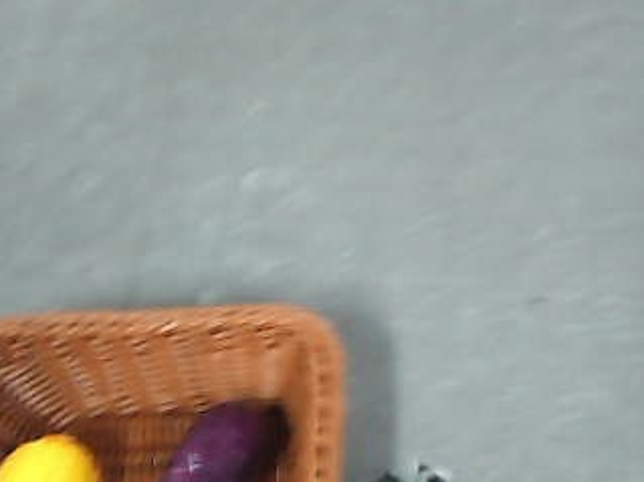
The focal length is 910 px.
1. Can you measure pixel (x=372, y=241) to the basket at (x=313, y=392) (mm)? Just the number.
136
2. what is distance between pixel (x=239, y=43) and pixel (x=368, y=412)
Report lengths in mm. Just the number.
288
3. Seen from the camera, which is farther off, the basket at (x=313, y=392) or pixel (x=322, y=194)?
pixel (x=322, y=194)
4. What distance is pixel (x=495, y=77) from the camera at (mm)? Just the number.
597
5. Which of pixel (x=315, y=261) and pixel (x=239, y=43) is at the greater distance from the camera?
pixel (x=239, y=43)
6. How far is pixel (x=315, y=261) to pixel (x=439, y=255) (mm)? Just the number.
72
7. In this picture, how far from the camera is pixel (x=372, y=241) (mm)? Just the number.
538
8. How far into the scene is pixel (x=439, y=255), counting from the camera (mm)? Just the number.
526
